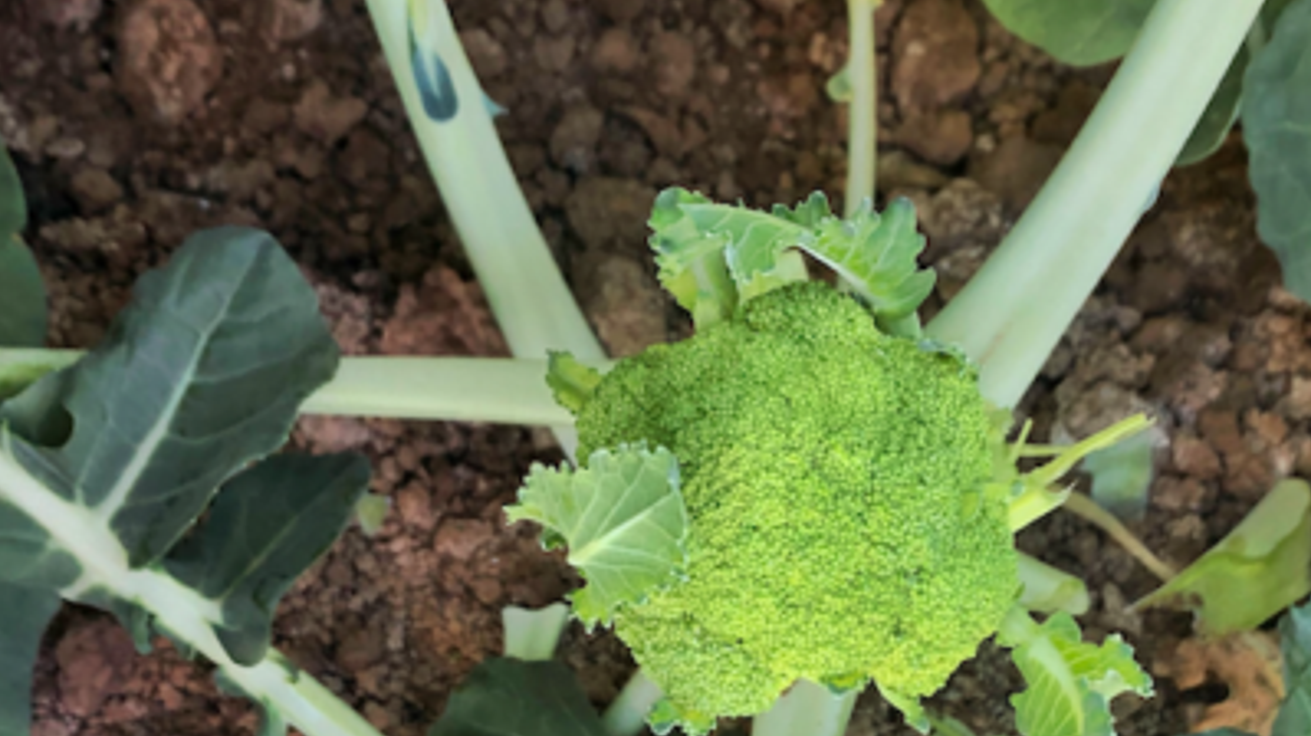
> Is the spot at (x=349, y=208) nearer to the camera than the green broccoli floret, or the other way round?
green broccoli floret
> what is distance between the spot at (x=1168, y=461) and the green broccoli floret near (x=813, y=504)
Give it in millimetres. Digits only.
230
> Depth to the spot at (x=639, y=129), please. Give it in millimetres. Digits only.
691
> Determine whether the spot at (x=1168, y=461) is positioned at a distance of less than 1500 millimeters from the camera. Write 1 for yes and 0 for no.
1
